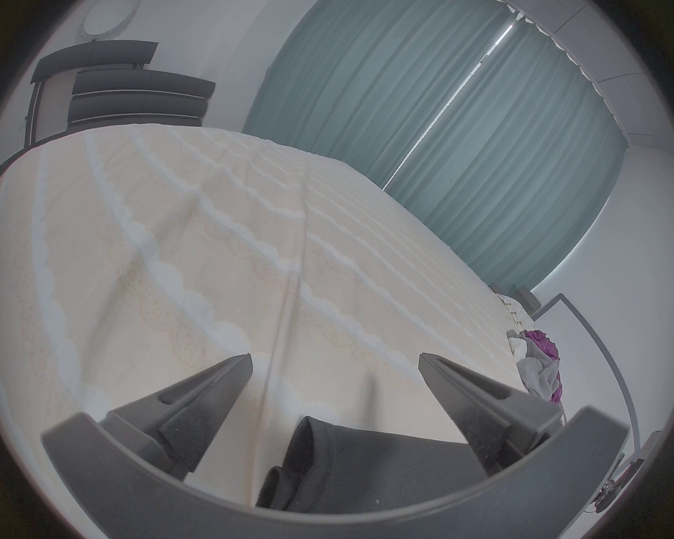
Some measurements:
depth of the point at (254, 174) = 24.8 cm
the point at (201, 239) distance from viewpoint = 11.8 cm
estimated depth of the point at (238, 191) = 18.9 cm
